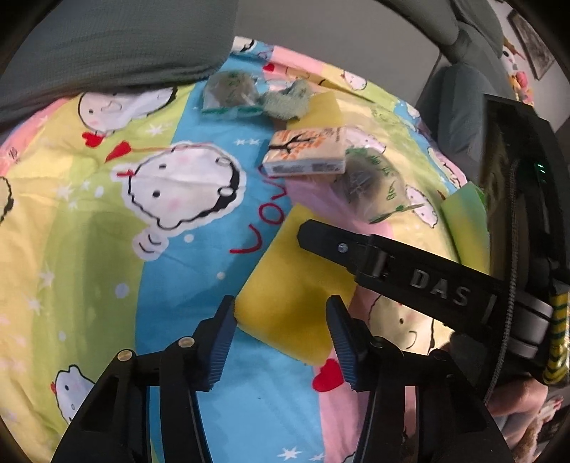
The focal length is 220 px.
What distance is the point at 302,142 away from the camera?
181 mm

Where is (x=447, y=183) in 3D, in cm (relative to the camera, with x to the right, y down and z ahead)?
(35.3, -12.8, 35.7)

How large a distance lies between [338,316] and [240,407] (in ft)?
0.29

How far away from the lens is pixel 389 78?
418 millimetres

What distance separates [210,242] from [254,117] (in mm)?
183

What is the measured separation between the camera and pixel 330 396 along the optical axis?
126 millimetres

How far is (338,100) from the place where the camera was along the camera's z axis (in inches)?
13.63

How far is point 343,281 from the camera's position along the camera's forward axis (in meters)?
0.14

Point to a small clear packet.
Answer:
[228,93]

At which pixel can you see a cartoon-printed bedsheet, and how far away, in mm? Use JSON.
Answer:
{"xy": [171, 249], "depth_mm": 143}

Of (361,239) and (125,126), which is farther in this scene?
(125,126)

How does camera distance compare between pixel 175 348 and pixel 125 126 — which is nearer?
pixel 175 348

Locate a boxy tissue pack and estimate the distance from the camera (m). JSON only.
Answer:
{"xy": [306, 153], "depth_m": 0.175}

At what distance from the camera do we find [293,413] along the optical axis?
114 millimetres

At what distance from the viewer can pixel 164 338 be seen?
11.4 cm

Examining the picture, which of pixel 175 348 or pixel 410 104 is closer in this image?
pixel 175 348

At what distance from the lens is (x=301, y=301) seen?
0.412 ft

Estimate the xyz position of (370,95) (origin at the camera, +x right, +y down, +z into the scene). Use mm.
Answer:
(225, -376, 433)

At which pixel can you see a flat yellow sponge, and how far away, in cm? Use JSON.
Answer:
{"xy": [296, 285], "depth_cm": 13.0}

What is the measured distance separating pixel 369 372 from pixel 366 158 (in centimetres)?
18.5

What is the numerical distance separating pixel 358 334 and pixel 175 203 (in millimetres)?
154
